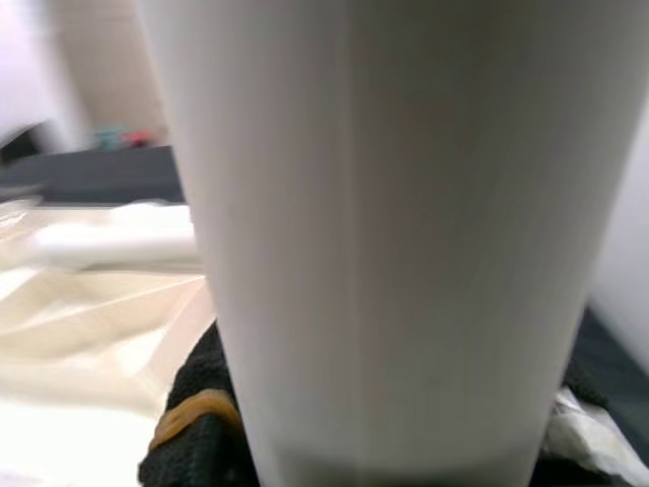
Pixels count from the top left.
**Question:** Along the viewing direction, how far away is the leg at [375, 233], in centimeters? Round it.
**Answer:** 5 centimeters

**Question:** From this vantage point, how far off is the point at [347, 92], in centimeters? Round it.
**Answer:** 4 centimeters

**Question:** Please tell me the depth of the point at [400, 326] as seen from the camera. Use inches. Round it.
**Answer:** 2 inches

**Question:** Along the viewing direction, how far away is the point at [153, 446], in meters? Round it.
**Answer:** 0.07 meters

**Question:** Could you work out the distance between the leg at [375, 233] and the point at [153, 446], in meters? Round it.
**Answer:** 0.05 meters

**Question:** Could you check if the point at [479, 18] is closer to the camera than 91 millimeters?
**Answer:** Yes

